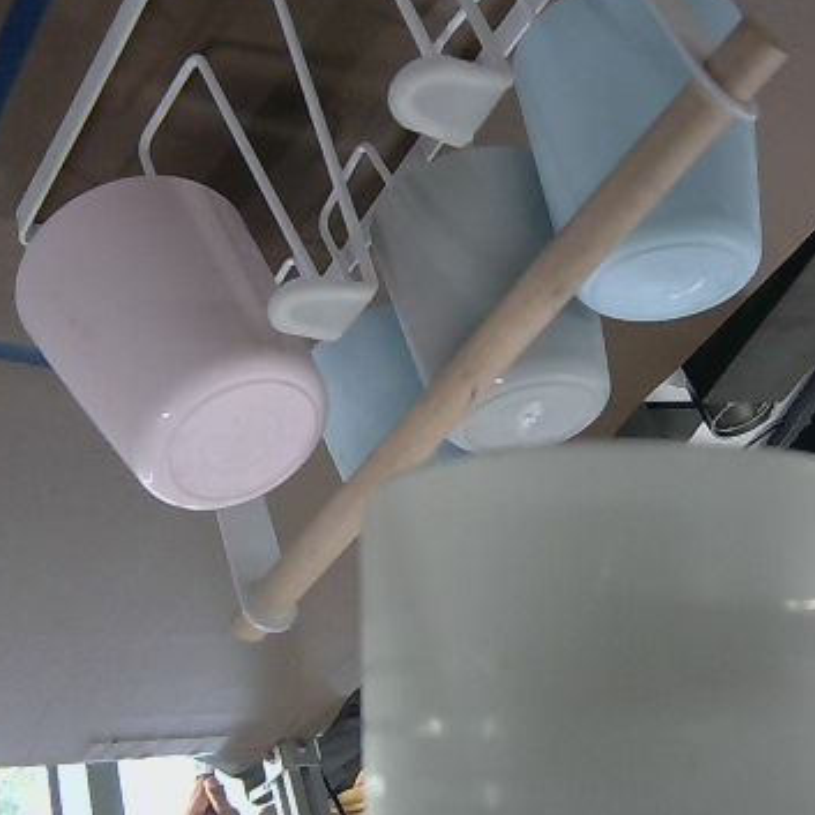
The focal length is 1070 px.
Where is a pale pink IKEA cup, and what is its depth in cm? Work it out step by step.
Position in the image: (144, 285)
Edge pixels: (82, 196), (275, 486)
Size in the image = √((275 − 82)² + (486 − 196)²) = 348 px
True size ≈ 10.1 cm
Depth = focal length × true size ÷ size in the image = 1070 × 10.1 ÷ 348 = 31.1 cm
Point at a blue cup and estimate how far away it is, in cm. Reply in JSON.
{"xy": [601, 70], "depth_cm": 30.3}
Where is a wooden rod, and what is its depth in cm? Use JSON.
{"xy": [744, 63], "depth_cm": 23.5}
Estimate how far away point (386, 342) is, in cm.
38.6
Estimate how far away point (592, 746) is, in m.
0.094
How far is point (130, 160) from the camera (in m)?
0.402
